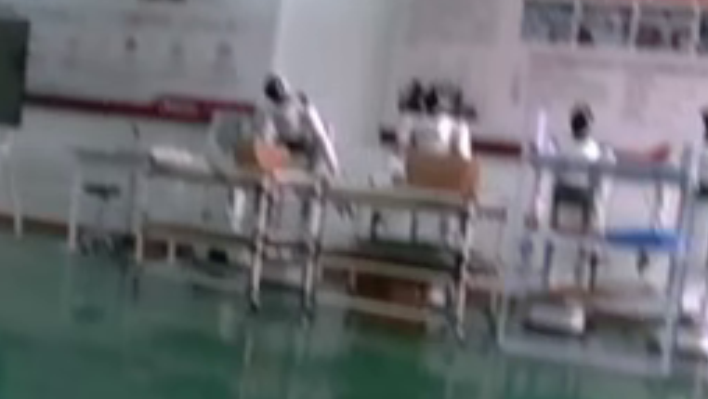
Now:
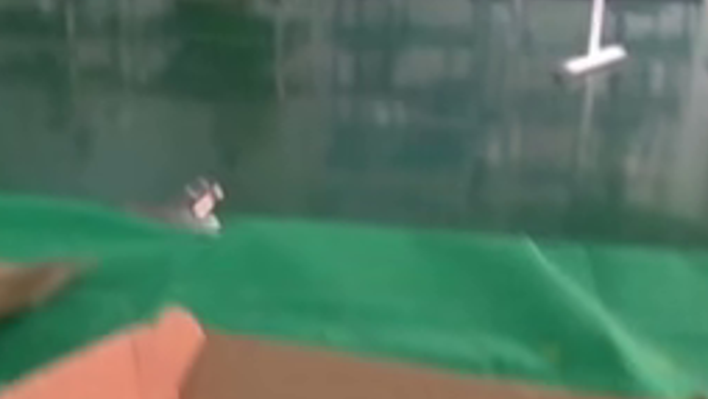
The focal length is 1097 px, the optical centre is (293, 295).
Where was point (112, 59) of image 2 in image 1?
[280, 392]
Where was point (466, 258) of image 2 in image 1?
out of view
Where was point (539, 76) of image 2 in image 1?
out of view
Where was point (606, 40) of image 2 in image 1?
out of view
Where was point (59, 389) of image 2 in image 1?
out of view
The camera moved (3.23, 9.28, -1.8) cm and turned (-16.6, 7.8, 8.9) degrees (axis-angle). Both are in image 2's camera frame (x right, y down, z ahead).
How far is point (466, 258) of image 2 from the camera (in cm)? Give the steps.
Match in image 1: out of view, so can't triangulate
Depth ~ 65.3 cm
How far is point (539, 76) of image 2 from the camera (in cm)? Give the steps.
Match in image 1: out of view, so can't triangulate
Depth ~ 311.5 cm
